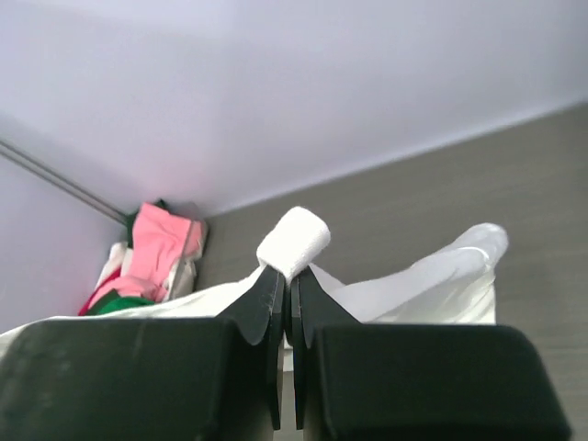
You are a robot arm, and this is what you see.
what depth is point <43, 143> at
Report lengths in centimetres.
85.6 centimetres
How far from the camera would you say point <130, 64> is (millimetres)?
655 millimetres
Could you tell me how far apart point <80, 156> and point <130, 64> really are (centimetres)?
35.0 centimetres
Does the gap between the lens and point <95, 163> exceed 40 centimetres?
yes
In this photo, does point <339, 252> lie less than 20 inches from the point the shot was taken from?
no
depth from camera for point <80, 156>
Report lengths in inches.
34.9 inches
